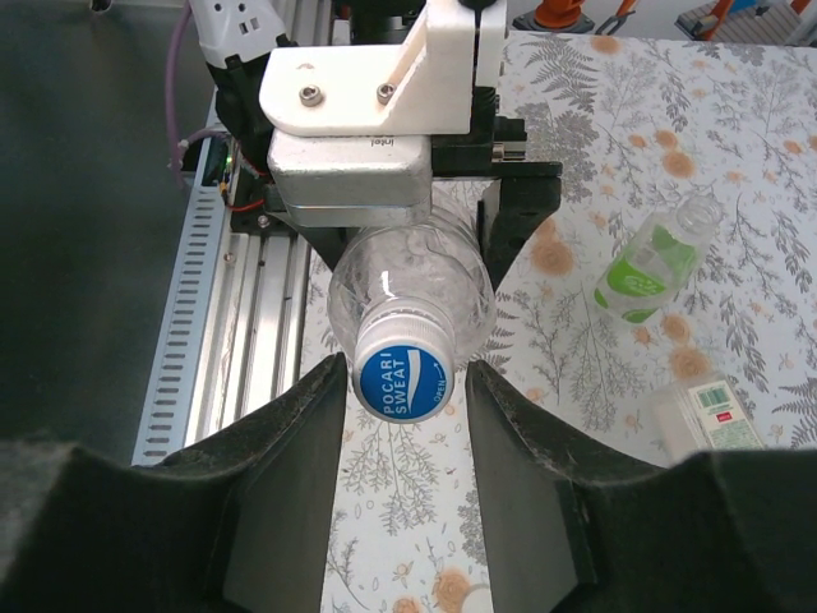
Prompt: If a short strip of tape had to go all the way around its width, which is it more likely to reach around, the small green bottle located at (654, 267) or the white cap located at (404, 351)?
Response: the white cap

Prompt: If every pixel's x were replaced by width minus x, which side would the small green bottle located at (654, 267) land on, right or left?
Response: left

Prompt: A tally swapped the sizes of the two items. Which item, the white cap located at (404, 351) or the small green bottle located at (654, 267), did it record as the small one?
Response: the small green bottle

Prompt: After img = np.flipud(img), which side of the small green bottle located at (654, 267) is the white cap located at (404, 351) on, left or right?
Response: left

